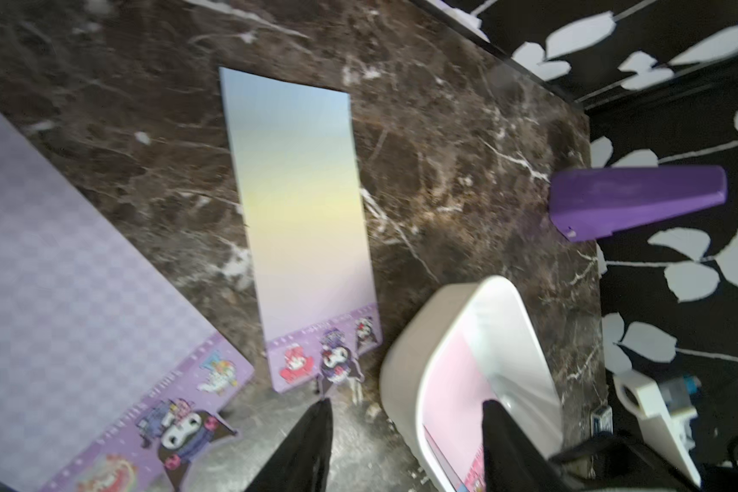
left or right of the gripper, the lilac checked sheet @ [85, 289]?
left
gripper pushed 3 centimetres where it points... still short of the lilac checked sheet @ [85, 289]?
yep
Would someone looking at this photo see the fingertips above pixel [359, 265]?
nope
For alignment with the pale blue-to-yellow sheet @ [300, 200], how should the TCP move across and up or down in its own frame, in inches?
left 3.0 inches, up 0.8 inches
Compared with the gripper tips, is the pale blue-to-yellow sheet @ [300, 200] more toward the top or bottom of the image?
top
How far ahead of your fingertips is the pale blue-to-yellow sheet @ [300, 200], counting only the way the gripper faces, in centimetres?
approx. 14.8 centimetres
